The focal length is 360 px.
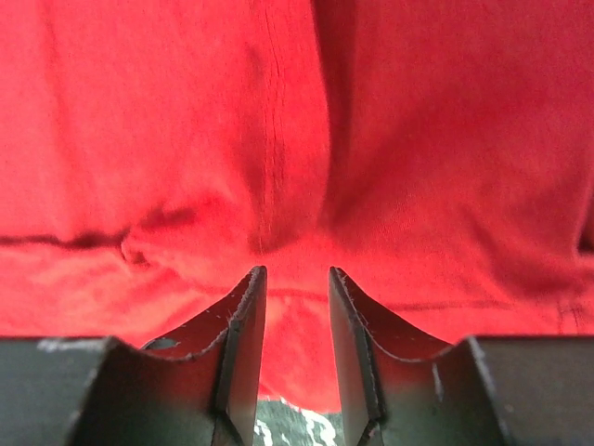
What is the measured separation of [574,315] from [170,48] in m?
0.192

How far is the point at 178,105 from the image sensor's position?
0.148 metres

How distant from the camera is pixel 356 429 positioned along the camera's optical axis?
77 millimetres

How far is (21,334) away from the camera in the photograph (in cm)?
28.5

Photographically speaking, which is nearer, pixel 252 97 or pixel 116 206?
pixel 252 97

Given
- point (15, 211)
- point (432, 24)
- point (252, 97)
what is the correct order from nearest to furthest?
point (432, 24)
point (252, 97)
point (15, 211)

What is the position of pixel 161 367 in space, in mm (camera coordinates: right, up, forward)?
(-17, -17, 44)

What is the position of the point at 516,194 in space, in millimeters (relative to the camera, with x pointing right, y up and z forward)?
(77, 12, 128)

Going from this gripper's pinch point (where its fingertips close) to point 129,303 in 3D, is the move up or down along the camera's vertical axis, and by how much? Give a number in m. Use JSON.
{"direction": "down", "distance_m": 0.028}

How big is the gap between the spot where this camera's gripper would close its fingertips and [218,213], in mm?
49

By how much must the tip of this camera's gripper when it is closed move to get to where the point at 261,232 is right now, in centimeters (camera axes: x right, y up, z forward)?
(-1.6, 1.7, 1.7)

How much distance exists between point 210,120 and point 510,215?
0.121m

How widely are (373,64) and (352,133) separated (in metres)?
0.025

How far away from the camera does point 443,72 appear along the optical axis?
11.7cm

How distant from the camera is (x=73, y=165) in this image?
0.588 feet

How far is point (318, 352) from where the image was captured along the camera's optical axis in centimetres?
19.7

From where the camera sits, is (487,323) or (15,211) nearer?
(487,323)

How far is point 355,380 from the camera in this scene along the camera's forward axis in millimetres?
78

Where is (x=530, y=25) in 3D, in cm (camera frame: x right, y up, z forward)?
(6.7, 5.9, 10.5)

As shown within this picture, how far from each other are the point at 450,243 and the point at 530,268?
32 millimetres

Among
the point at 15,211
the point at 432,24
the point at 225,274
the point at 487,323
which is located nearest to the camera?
the point at 432,24

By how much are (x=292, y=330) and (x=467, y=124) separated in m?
0.128

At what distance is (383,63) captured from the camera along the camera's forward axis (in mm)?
120

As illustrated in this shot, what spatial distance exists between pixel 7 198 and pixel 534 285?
270 mm

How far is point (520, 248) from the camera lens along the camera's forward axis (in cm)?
13.8

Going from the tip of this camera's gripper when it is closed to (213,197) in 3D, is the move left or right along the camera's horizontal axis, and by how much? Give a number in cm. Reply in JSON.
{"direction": "left", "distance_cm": 3.8}

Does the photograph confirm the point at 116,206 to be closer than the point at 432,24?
No
